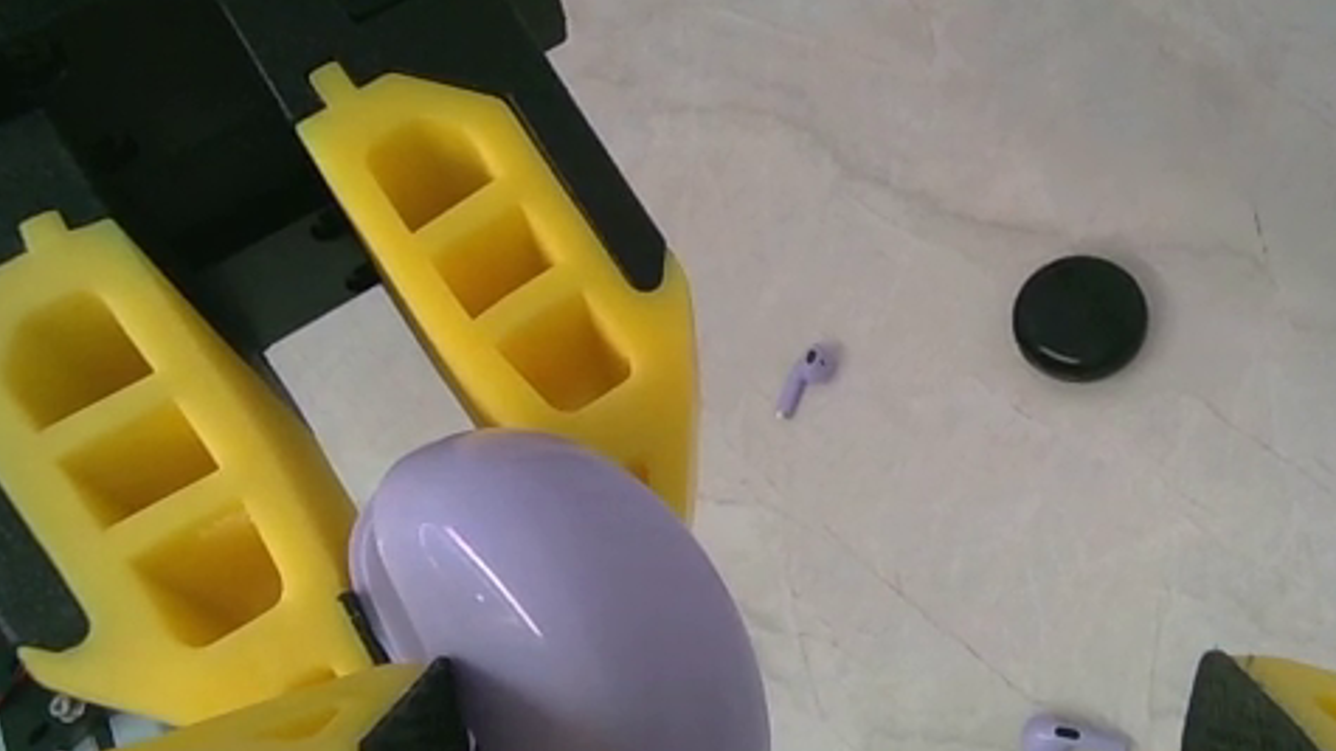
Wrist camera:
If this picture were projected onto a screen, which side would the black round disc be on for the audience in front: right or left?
Right
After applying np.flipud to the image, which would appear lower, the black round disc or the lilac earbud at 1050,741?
The black round disc
